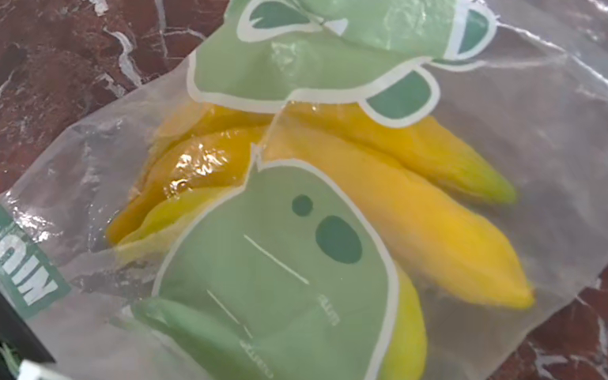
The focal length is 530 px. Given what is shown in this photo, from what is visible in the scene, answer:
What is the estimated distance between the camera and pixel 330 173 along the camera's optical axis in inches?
8.20

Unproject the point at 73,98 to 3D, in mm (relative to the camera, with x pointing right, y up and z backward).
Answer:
(-175, 64, -375)

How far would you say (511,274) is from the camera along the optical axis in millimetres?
216

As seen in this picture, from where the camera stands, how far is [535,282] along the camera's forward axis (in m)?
0.251

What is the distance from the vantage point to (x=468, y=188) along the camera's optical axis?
0.246 metres

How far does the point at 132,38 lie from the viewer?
400 millimetres

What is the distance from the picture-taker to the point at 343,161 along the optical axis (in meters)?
0.212

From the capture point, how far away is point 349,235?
0.616 ft

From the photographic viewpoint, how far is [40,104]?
14.92 inches

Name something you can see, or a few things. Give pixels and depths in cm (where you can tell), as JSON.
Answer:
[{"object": "banana", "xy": [436, 226], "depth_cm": 21.2}, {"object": "bag", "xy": [561, 119]}]
